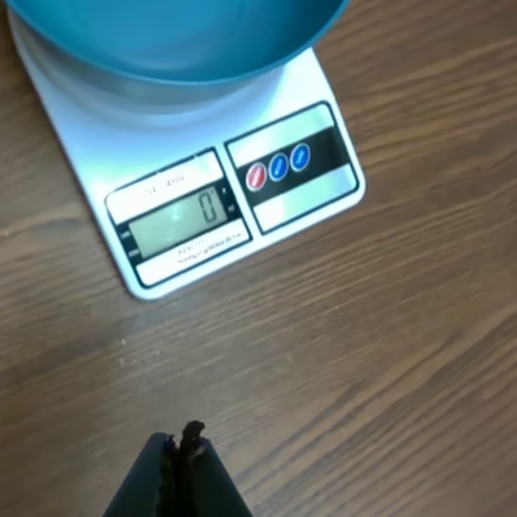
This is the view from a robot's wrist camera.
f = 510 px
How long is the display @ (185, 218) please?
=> 0.051 m.
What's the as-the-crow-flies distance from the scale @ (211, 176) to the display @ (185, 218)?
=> 0.027 m.
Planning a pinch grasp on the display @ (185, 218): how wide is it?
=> 0.022 m.
